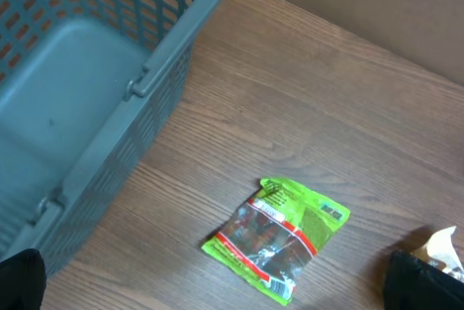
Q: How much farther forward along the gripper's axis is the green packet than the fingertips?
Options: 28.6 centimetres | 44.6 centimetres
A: 28.6 centimetres
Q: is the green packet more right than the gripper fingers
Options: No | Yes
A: Yes
